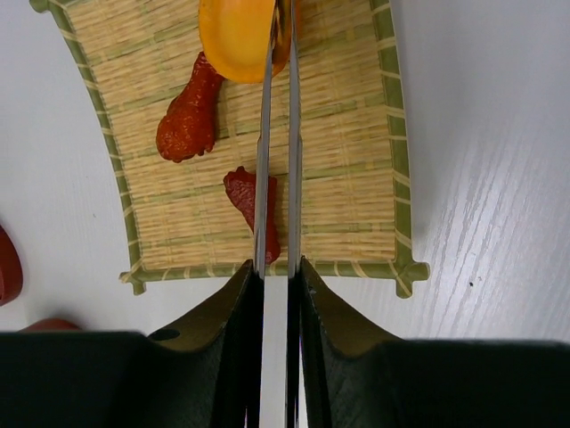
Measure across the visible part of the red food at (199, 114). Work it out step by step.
Physical span ≈ 2.9 cm
Edge pixels: (173, 99), (216, 124)
Span in pixels = √((216 - 173)² + (124 - 99)²) = 50 px
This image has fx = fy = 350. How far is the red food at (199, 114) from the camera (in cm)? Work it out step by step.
Depth = focal length × physical span / span in pixels = 350 × 2.9 / 50 = 20.3 cm
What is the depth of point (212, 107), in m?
0.214
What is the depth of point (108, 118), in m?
0.255
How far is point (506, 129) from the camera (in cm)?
17.0
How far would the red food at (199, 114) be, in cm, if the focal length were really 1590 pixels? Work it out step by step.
Depth = focal length × physical span / span in pixels = 1590 × 2.9 / 50 = 92.2 cm
